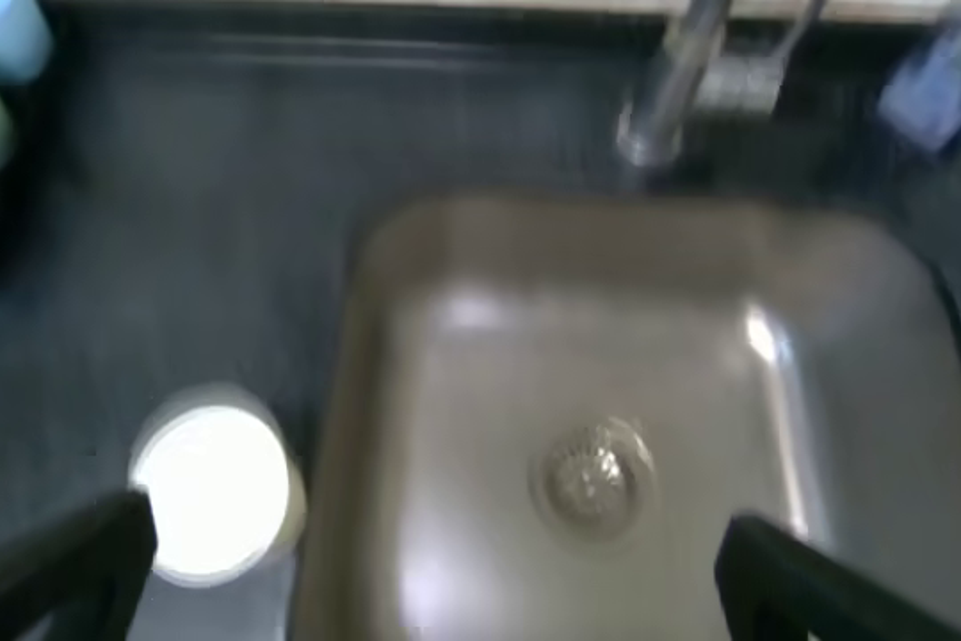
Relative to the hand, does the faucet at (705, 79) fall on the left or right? right
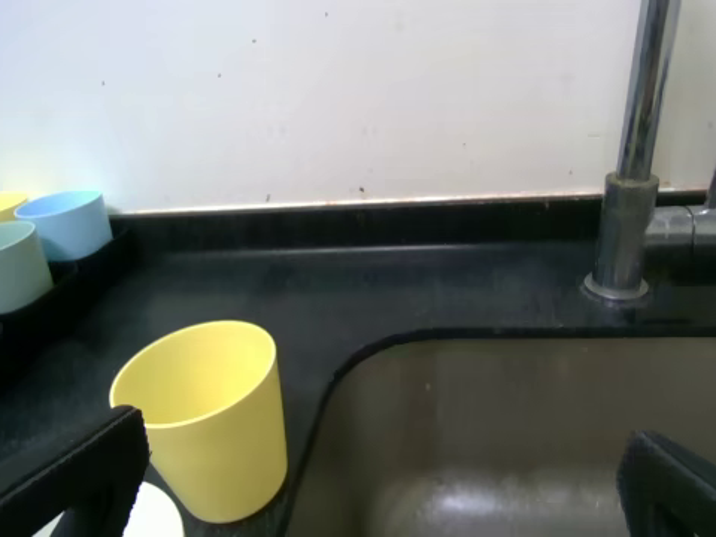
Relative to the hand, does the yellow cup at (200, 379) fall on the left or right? left
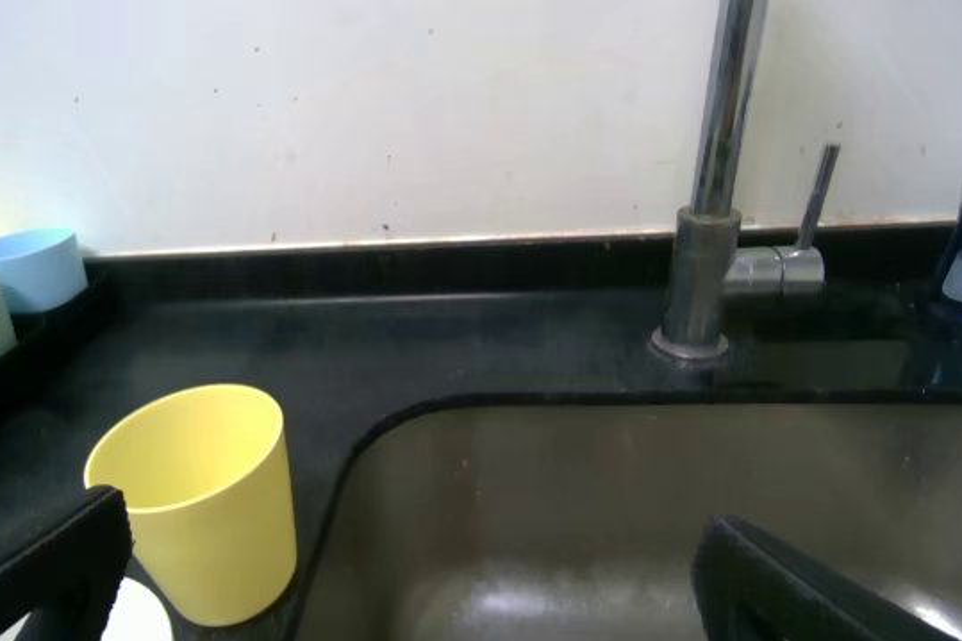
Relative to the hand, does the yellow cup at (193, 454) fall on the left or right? left
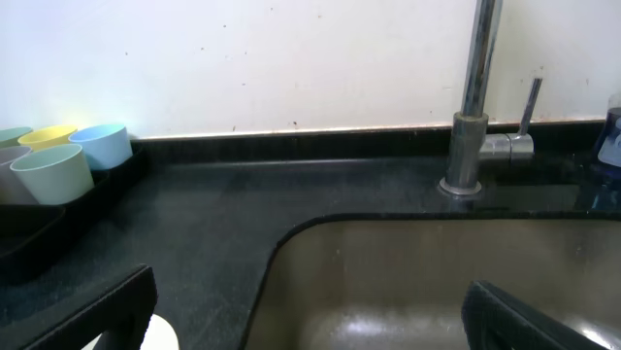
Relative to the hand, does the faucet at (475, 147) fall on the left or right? right
